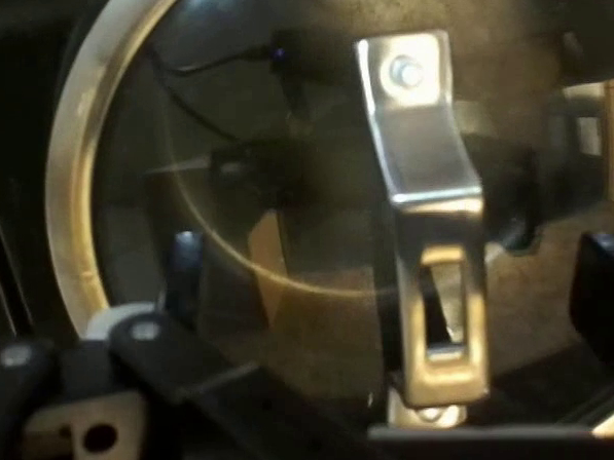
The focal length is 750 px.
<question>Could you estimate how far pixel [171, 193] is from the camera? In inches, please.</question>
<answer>Depth: 10.4 inches.</answer>
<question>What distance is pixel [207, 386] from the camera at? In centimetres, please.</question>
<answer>Roughly 9.6 centimetres.</answer>
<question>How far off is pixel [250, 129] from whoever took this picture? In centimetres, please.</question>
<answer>About 25.6 centimetres.</answer>
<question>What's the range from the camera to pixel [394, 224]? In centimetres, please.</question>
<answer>Estimated at 14.9 centimetres.</answer>
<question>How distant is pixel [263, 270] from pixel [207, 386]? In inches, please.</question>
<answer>Straight line: 8.1 inches.</answer>
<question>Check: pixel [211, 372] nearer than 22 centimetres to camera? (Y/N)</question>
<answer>Y.</answer>
